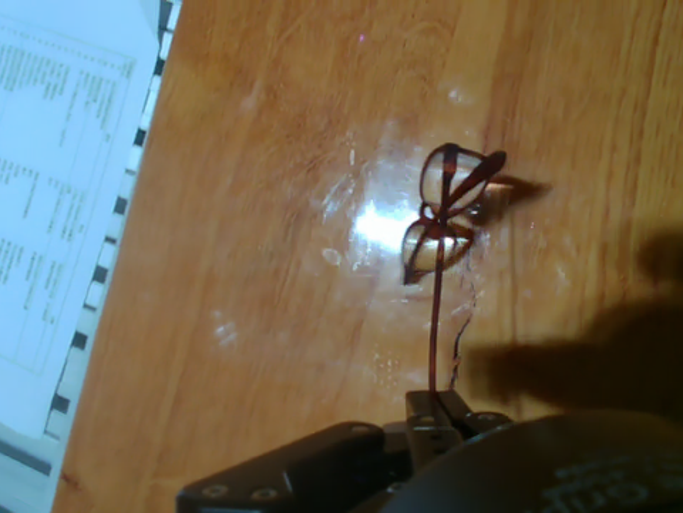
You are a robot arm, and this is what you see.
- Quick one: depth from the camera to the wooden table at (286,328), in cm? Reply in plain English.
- In this image, the depth of the wooden table at (286,328) is roughly 38.2 cm.
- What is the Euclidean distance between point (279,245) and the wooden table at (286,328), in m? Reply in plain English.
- The distance separating point (279,245) and the wooden table at (286,328) is roughly 0.049 m.
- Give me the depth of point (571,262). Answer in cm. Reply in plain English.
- From the viewpoint of this photo, point (571,262) is 34.5 cm away.
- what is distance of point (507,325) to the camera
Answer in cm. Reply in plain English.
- Measured from the camera, point (507,325) is 35.3 cm away.
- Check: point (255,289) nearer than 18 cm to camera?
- no
